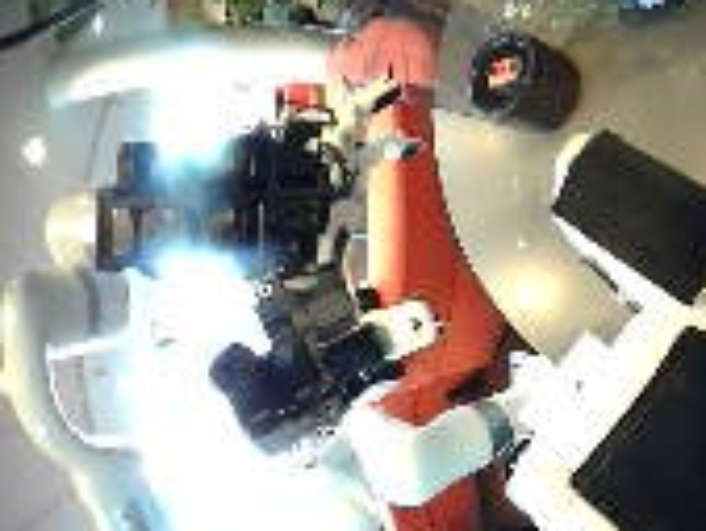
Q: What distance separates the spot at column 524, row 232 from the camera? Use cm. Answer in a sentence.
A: The camera is separated from the spot at column 524, row 232 by 40.3 cm.
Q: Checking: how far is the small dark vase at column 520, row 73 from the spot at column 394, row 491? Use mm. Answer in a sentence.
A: The straight-line distance between the small dark vase at column 520, row 73 and the spot at column 394, row 491 is 517 mm.
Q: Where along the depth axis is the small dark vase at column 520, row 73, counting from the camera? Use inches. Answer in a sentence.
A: Seen from the camera, the small dark vase at column 520, row 73 lies at a depth of 11.7 in.
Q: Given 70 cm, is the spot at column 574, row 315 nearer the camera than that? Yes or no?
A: Yes.
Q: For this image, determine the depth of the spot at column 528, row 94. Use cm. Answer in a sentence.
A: From where the picture was taken, the spot at column 528, row 94 is about 29.0 cm away.
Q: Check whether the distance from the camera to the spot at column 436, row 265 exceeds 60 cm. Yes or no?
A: Yes.
